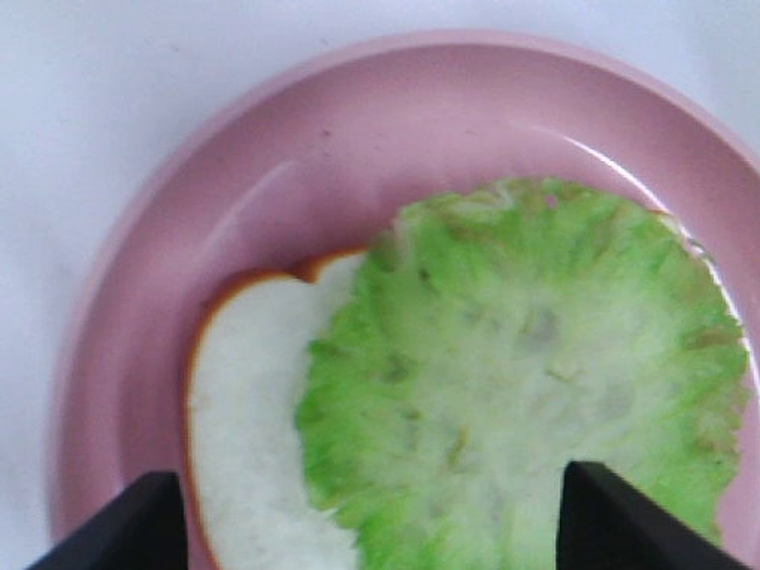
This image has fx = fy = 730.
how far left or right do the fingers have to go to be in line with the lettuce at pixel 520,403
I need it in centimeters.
3.8 cm right, more or less.
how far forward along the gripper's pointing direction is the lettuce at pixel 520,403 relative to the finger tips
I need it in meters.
Looks like 0.058 m.
